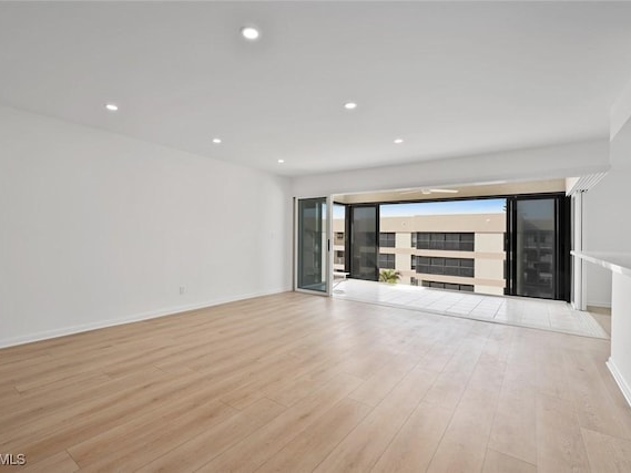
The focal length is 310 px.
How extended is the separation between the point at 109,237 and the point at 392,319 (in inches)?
163

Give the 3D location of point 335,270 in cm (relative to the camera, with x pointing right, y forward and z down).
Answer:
(58, 930, 104)

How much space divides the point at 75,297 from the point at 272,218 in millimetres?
3730

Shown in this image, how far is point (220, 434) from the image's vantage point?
187cm

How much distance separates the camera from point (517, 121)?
138 inches

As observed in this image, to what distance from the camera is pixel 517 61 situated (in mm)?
2376

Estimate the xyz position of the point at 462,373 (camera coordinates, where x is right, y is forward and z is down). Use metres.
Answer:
(1.32, 2.83, 1.24)

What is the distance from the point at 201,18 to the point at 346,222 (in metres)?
7.43

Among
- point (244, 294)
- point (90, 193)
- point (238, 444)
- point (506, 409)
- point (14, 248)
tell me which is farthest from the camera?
point (244, 294)

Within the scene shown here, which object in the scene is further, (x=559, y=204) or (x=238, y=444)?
(x=559, y=204)

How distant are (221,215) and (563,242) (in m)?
6.64

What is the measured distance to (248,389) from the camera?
244cm

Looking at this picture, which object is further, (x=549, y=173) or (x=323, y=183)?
(x=323, y=183)

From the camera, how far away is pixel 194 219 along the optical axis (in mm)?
5020

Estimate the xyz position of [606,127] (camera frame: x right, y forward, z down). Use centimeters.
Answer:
(335, 369, -126)

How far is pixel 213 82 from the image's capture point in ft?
8.79

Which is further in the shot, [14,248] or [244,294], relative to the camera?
[244,294]

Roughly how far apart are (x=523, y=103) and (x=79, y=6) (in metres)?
3.68

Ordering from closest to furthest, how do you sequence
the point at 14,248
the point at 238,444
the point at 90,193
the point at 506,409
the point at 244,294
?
the point at 238,444 < the point at 506,409 < the point at 14,248 < the point at 90,193 < the point at 244,294

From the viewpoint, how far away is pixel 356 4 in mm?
1786

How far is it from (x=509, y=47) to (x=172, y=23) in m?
2.28

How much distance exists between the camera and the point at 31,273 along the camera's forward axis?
3300 millimetres

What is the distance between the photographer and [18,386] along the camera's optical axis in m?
2.37
